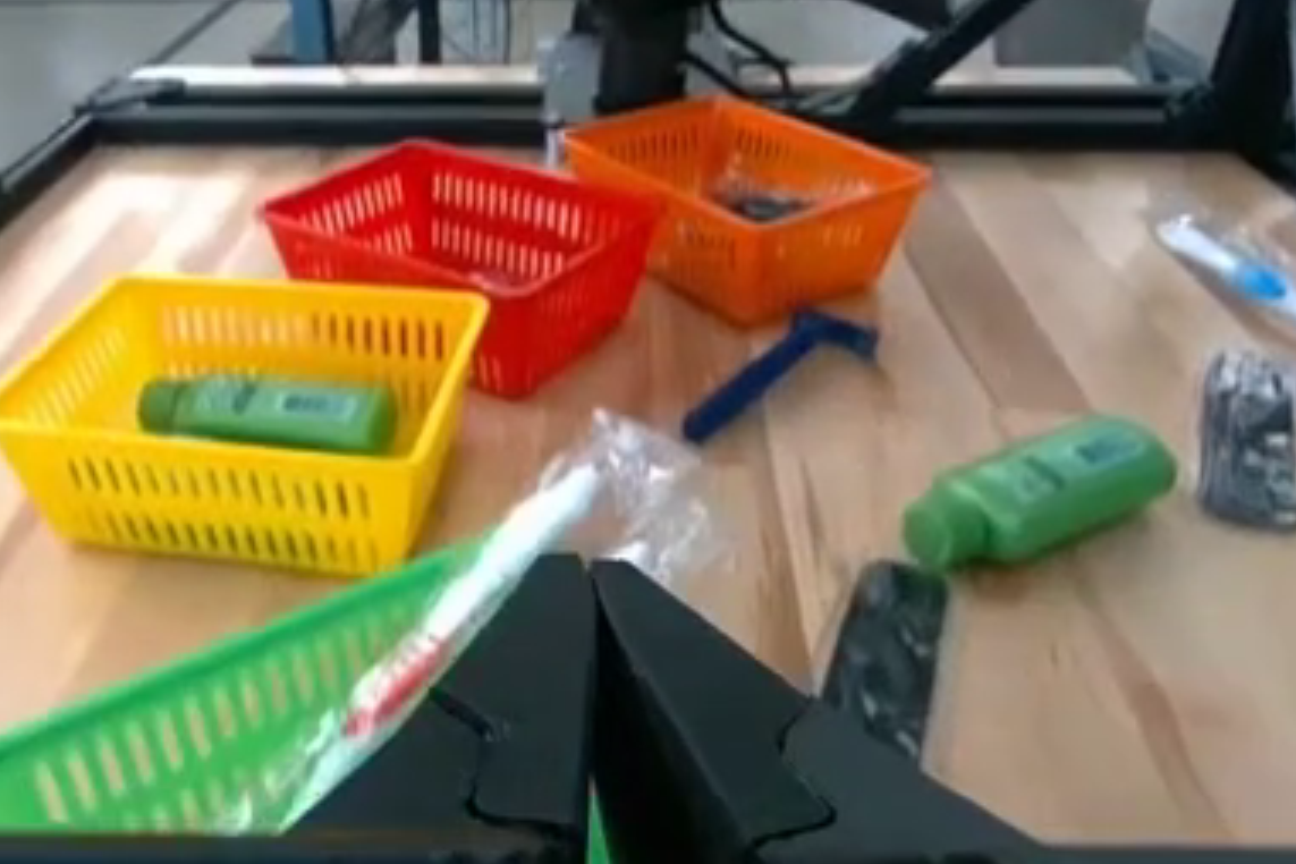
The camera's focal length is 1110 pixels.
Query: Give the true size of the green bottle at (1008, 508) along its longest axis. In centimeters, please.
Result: Somewhere around 9.7 cm.
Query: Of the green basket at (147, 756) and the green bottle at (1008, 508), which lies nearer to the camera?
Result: Closer: the green basket
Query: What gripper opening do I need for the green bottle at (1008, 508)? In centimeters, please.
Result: Roughly 3.7 cm.
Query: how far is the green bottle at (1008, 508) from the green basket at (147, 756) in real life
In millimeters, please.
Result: My estimate is 272 mm.
